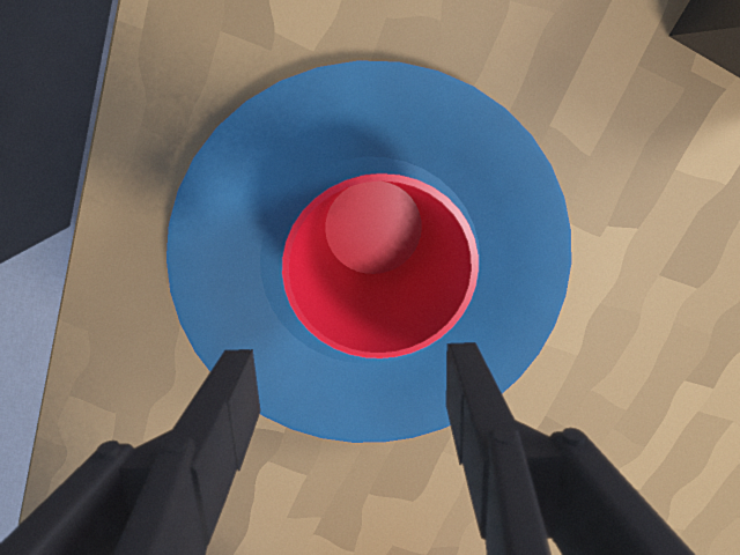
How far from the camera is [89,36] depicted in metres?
0.941

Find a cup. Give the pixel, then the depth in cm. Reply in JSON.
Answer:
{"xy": [379, 266], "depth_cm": 31.4}

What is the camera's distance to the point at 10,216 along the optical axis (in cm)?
88.7

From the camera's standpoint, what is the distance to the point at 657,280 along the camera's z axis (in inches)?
13.19

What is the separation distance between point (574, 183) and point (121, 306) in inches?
11.32

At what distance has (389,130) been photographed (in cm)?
28.6

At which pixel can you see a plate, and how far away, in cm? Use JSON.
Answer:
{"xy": [326, 149], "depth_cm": 29.1}

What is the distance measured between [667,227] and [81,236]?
35.6 centimetres

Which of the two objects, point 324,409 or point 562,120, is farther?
point 324,409

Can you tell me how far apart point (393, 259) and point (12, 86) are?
0.760m

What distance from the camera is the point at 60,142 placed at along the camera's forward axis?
96.8cm

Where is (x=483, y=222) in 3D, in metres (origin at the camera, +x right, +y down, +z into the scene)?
(0.068, -0.033, 0.311)

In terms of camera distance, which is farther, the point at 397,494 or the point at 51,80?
the point at 51,80

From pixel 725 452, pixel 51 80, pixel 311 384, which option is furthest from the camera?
pixel 51 80

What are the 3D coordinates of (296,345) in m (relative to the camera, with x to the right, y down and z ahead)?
(-0.047, 0.044, 0.336)

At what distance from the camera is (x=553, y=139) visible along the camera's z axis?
301 mm

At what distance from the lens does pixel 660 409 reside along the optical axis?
37.1 centimetres

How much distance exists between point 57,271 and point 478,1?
1.175 m

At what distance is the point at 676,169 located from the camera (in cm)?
31.0
